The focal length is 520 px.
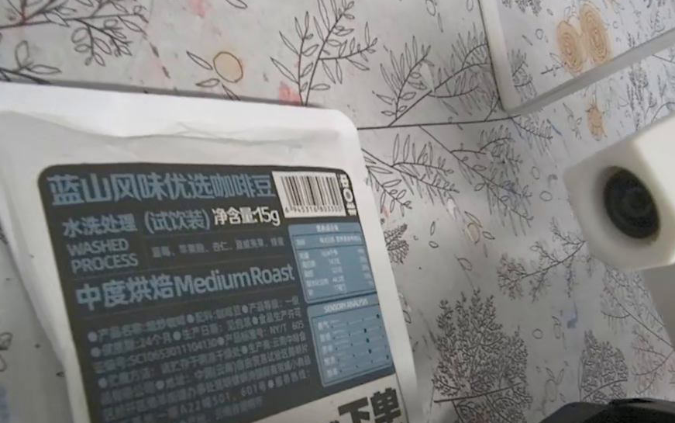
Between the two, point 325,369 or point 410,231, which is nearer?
point 325,369

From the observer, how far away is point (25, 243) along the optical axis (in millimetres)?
92

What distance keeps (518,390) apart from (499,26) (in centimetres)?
15.1

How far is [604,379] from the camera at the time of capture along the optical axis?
9.87 inches

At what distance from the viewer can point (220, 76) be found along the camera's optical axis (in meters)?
0.143

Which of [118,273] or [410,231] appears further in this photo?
[410,231]

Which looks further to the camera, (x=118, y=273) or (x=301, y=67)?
(x=301, y=67)

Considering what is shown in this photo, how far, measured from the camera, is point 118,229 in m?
0.100

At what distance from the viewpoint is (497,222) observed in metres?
0.217

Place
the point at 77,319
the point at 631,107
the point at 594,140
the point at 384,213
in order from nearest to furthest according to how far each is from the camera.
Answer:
the point at 77,319, the point at 384,213, the point at 594,140, the point at 631,107

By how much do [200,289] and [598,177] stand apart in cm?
11.5

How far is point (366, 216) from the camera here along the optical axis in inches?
6.16

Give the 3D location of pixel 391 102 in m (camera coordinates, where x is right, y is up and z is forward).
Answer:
(0.018, 0.033, 0.190)

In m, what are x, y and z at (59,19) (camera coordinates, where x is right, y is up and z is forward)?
(-0.060, 0.037, 0.118)

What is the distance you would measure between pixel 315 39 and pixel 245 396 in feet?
0.350

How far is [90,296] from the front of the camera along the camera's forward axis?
0.092 meters

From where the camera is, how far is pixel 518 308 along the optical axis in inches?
8.39

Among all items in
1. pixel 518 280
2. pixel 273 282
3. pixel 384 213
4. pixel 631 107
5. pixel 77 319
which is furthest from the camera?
pixel 631 107

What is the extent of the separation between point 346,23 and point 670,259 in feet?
0.382

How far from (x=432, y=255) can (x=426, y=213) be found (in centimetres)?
1.4

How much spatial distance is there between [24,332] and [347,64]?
12.3 centimetres

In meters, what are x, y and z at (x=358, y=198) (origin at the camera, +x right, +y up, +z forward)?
(0.006, 0.002, 0.157)

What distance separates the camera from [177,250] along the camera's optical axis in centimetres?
10.7
